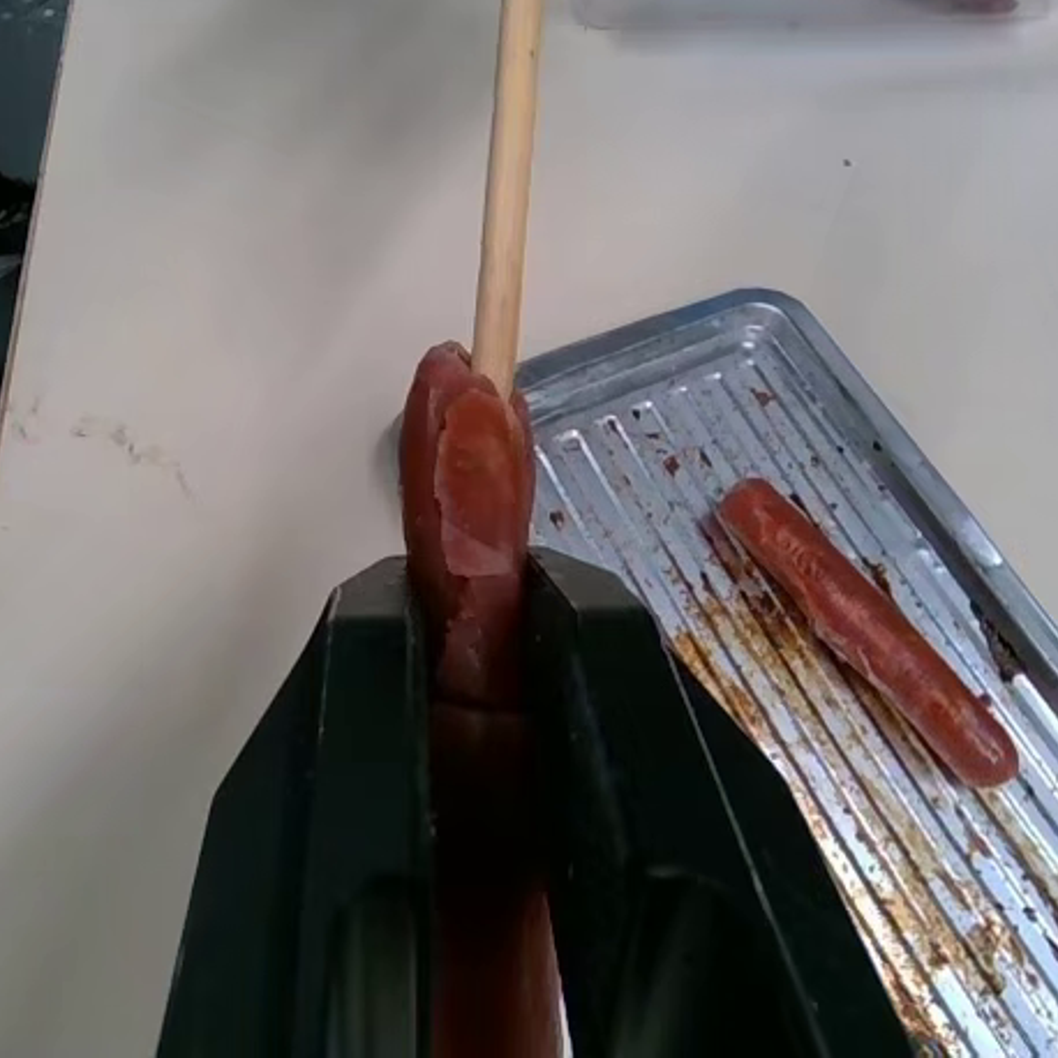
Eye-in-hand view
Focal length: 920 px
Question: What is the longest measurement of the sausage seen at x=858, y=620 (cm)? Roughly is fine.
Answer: 9 cm

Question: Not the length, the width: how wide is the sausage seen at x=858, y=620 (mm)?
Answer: 18 mm

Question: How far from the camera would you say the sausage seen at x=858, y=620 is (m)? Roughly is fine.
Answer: 0.22 m

